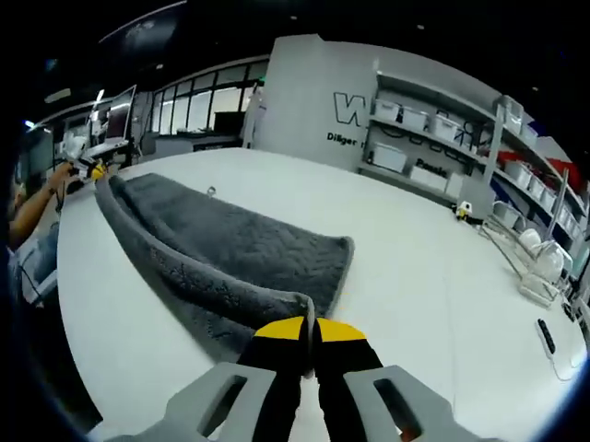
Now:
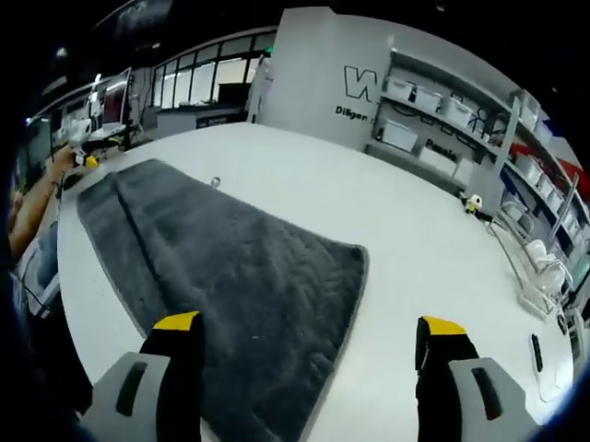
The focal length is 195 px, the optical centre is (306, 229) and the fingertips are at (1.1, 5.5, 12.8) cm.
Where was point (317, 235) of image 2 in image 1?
[305, 230]
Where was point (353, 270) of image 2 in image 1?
[339, 254]
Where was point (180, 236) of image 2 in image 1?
[180, 228]
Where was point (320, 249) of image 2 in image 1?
[308, 239]
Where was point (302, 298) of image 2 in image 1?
[290, 275]
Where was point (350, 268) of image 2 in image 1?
[336, 253]
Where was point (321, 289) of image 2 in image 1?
[309, 268]
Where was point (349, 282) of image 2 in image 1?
[336, 263]
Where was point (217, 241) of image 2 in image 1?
[212, 232]
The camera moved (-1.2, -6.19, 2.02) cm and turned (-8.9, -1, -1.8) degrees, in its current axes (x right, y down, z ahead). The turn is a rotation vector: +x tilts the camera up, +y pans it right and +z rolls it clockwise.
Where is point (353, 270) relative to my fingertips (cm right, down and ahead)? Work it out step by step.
In image 1: (339, 254)
Lens distortion: small
Without the rotation = (339, 254) rotated by (8.9, 1, 1.8) degrees = (342, 225)
Disparity in y = 225 - 270 = -45 px
Pixels from centre = 225 - 229 = -4 px
Depth = (focal length × move down - pixels from centre × move ahead) / disparity = (195 × (-6.19) - (-4) × 2.02) / (-45) = (-1207.05 - (-8.08)) / (-45) = -1198.97 / (-45) = 26.6 cm
Right of the camera ≈ 6.6 cm
Down from the camera ≈ 5.7 cm
Offset = (right, down, depth) - fingertips = (6.6, 5.7, 26.6) - (1.1, 5.5, 12.8) = (5.5, 0.2, 13.8) cm
Would the fingertips close on that exact spot? no
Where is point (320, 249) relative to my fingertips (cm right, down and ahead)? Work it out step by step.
In image 1: (308, 239)
Lens distortion: small
Without the rotation = (308, 239) rotated by (8.9, 1, 1.8) degrees = (312, 209)
Disparity in y = 209 - 249 = -40 px
Pixels from centre = 209 - 229 = -20 px
Depth = (focal length × move down - pixels from centre × move ahead) / disparity = (195 × (-6.19) - (-20) × 2.02) / (-40) = (-1207.05 - (-40.4)) / (-40) = -1166.65 / (-40) = 29.2 cm
Right of the camera = (x - centre x) × depth / focal length = (320 - 306) × 29.2 / 195 = 2.1 cm
Down from the camera = (y - centre y) × depth / focal length = (249 - 229) × 29.2 / 195 = 3.0 cm
Offset = (right, down, depth) - fingertips = (2.1, 3.0, 29.2) - (1.1, 5.5, 12.8) = (1.0, -2.5, 16.4) cm
Would the fingertips close on that exact spot? no
